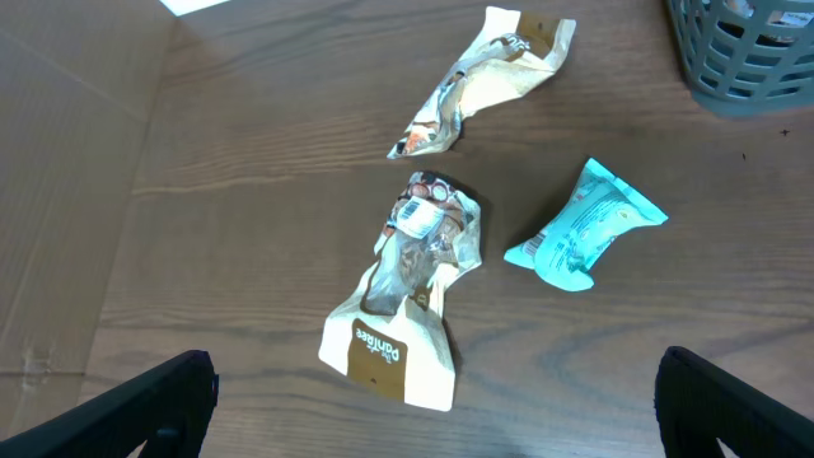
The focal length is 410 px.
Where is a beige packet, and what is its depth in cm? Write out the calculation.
Pixel: (386, 344)
Edge pixels: (382, 393), (427, 171)
Size in pixels = √((427 − 382)² + (393 − 171)²) = 227 px
True size ≈ 22.4 cm
Distance = focal length × true size / size in pixels = 410 × 22.4 / 227 = 40.5 cm
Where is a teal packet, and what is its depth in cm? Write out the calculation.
Pixel: (608, 209)
Edge pixels: (545, 281), (630, 187)
Size in pixels = √((630 − 545)² + (281 − 187)²) = 127 px
True size ≈ 11.4 cm
Distance = focal length × true size / size in pixels = 410 × 11.4 / 127 = 36.8 cm
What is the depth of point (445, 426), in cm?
38.0
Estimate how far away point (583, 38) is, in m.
0.451
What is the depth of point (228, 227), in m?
0.541
